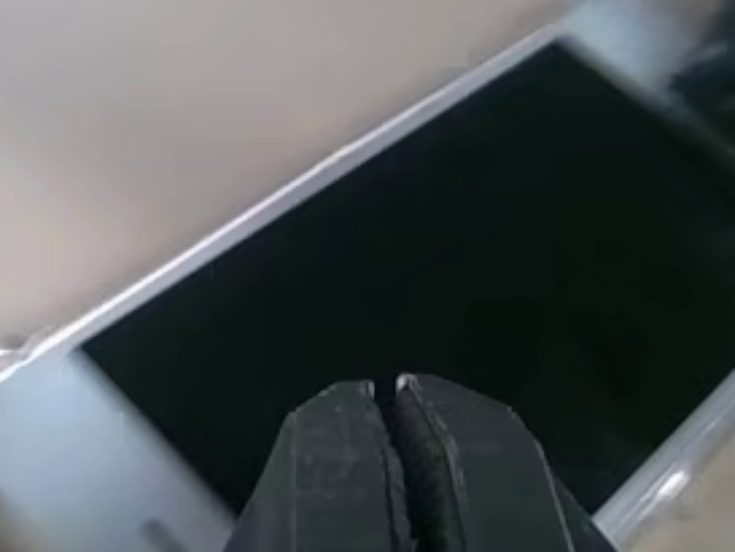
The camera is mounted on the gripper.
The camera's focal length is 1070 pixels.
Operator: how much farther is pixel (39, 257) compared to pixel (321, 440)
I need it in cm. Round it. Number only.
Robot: 5
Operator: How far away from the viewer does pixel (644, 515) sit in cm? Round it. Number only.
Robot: 11
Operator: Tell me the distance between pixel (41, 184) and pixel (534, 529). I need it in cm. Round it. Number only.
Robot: 9
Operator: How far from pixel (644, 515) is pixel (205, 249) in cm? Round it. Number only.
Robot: 5
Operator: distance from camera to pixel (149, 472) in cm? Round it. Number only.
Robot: 11
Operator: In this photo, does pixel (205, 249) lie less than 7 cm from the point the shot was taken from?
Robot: no
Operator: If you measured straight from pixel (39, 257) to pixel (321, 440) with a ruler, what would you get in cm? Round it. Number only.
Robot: 6
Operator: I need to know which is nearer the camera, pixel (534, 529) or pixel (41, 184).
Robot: pixel (534, 529)
